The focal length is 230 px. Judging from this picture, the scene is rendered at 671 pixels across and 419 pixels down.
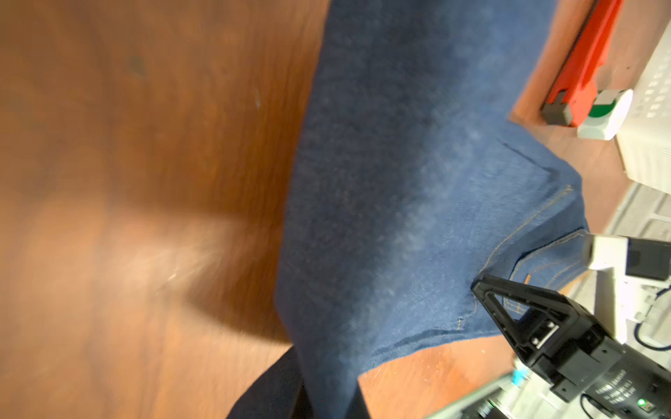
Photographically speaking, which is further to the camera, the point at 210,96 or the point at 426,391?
the point at 426,391

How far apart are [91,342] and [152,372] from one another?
0.034m

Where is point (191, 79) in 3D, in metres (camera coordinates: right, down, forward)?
(-0.054, -0.051, 0.093)

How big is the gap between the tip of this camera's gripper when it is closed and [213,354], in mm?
87

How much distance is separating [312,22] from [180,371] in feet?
0.603

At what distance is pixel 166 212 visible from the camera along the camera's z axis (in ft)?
0.340

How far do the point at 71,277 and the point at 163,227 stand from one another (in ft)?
0.120

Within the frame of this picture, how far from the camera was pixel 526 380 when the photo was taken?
0.608 metres

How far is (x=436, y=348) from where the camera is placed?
0.310 meters

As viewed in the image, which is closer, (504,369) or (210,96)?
(210,96)

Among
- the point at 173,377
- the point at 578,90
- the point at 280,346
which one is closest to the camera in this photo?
the point at 173,377

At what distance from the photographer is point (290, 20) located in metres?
0.102

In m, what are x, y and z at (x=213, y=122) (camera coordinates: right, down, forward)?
(-0.050, -0.038, 0.101)

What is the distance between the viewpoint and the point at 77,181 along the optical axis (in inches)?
3.39

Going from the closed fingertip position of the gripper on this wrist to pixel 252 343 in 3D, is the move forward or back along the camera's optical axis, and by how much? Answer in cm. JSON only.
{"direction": "forward", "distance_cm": 6.0}

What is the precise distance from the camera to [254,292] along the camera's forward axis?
5.55 inches

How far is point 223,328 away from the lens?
138mm

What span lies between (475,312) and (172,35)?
1.256 feet

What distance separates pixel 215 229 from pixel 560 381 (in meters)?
0.325

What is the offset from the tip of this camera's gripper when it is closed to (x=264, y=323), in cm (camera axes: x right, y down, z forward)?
(-4.1, 1.4, 5.9)

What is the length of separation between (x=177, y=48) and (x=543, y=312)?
34.4 centimetres

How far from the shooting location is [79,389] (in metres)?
0.110

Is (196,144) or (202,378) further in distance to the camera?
(202,378)

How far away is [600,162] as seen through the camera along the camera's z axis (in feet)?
1.354

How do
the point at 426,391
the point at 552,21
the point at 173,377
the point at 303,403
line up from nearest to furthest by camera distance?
the point at 303,403
the point at 173,377
the point at 552,21
the point at 426,391

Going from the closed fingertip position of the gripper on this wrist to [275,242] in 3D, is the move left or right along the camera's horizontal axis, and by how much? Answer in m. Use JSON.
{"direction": "left", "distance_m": 0.030}

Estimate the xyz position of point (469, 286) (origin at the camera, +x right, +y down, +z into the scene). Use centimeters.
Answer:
(16.3, 7.5, 27.2)
